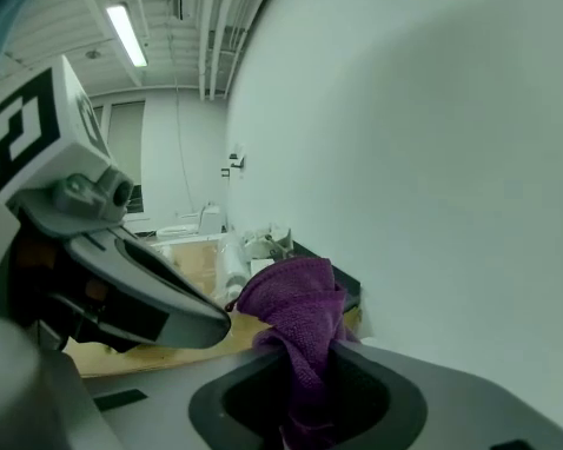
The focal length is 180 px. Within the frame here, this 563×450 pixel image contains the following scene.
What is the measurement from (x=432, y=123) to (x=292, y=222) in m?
0.465

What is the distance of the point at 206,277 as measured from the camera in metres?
0.471

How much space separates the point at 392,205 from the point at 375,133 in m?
0.131

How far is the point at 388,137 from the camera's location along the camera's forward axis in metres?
0.241

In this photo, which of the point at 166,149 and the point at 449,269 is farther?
the point at 166,149

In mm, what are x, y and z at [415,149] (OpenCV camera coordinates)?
(179, -114, 200)

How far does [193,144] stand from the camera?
3120 millimetres

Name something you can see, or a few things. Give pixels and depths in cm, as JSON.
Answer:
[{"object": "purple cloth", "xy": [293, 295], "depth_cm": 9.7}]

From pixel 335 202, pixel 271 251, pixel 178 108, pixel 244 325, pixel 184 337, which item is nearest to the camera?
pixel 184 337

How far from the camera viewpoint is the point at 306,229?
50.0 cm

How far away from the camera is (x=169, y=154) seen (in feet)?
9.909

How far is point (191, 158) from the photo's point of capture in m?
3.156

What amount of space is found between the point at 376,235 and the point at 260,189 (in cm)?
76.5

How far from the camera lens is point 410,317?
0.198 meters

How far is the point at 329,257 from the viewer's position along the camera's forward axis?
40.5cm

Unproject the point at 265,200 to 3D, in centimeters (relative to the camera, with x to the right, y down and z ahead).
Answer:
(-7.7, -11.7, 87.5)

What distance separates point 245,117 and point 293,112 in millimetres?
1054
